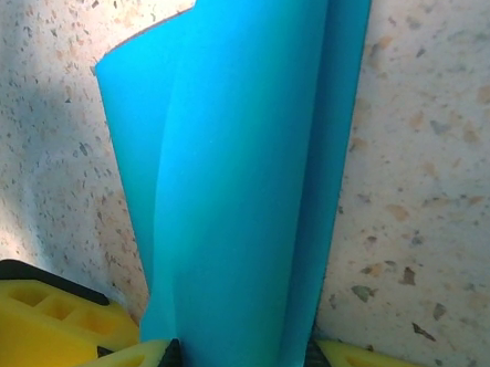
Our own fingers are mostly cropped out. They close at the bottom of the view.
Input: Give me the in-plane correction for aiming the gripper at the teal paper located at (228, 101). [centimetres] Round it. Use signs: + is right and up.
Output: [+0, +5]
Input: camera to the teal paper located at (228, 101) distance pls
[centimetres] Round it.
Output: 8
